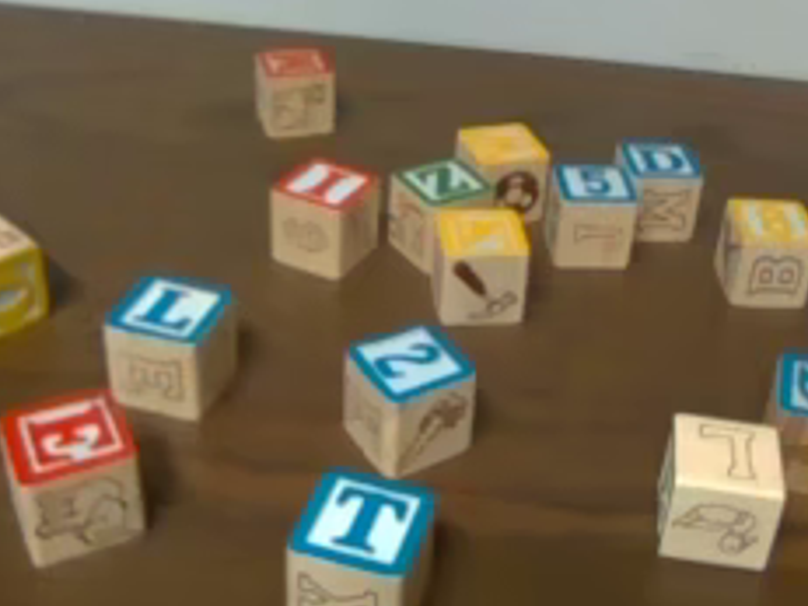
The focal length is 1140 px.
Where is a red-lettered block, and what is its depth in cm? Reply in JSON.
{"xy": [68, 443], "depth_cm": 29.6}
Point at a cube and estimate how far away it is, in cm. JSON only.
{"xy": [358, 562], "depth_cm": 27.2}
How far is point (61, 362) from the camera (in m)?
0.37
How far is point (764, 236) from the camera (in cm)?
42.6
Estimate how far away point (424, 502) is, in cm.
29.1
